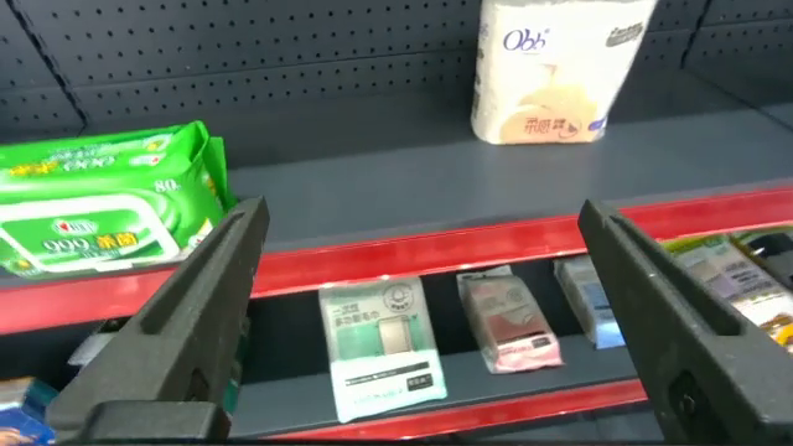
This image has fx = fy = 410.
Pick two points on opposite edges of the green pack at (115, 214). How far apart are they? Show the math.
True span: about 11.6 cm
Edges: (105, 136), (122, 268)
Apparent span = sqrt((122 - 105)^2 + (268 - 136)^2) = 133 px
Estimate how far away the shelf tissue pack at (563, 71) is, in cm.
41.0
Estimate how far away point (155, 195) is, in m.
0.32
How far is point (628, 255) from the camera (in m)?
0.10
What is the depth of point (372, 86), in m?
0.60
